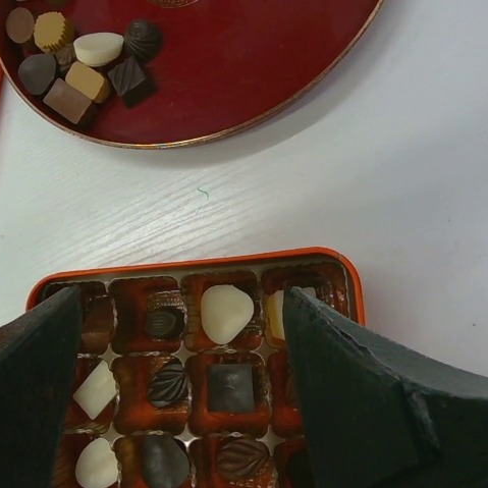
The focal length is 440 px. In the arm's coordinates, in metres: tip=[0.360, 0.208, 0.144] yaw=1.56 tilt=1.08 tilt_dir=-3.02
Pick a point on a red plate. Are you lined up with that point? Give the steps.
Red plate: at (252, 50)
Spot straight below the gripper: (230, 306)
Error right in the image ≈ 0.016 m
Error up in the image ≈ 0.172 m
Image right, in the arm's axes = (cos(yaw), sin(yaw)) = (cos(1.56), sin(1.56)) = (0.011, 1.000)
Image up, in the arm's axes = (-sin(yaw), cos(yaw)) = (-1.000, 0.011)
Move = error right × image right + error up × image up = 0.016 × (0.011, 1.000) + 0.172 × (-1.000, 0.011) = (-0.172, 0.018) m
New position = tip + move = (0.360, 0.208) + (-0.172, 0.018) = (0.188, 0.226) m
Length of the move = √((-0.172)² + 0.018²) = 0.173 m
Lined up (within 0.02 m)? 0.173 ≥ 0.02, so no
